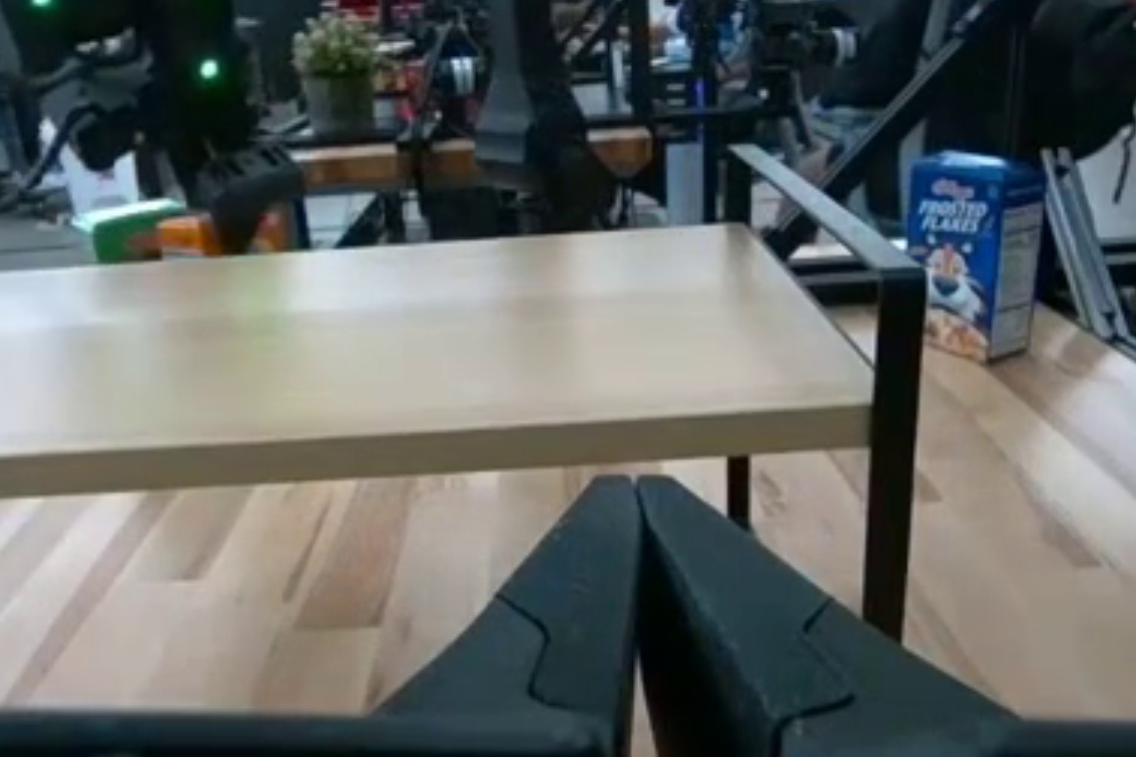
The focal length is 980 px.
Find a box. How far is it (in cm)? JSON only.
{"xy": [978, 193], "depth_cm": 62.5}
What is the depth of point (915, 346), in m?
0.231
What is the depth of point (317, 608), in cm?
43.6
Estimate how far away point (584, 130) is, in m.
0.745
